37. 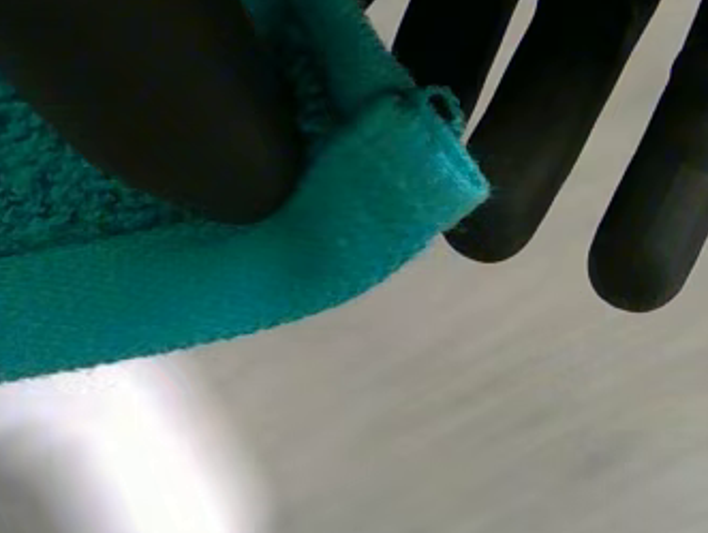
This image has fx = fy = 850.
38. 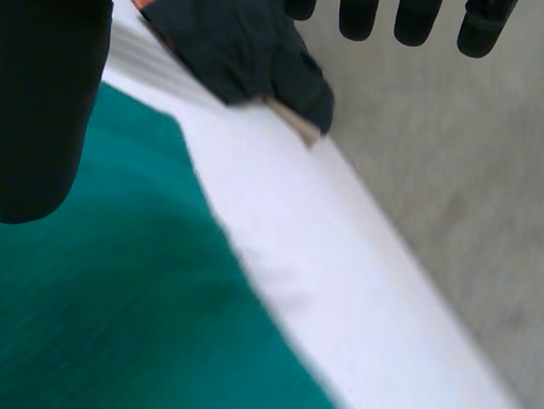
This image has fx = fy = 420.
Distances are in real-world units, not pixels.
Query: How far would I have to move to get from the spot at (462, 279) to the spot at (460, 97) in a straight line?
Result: 0.297 metres
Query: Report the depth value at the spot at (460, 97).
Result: 0.684 metres
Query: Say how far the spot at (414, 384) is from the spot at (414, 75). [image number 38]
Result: 0.538 metres
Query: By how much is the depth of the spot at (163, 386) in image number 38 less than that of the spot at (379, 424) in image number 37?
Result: 0.428 metres
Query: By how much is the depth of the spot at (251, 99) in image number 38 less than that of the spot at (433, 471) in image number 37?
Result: 0.090 metres
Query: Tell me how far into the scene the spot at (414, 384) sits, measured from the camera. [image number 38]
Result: 0.394 metres
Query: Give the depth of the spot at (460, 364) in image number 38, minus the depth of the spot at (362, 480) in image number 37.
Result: -0.119 metres
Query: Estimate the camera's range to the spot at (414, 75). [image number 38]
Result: 0.735 metres
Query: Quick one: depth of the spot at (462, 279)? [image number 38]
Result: 0.655 metres
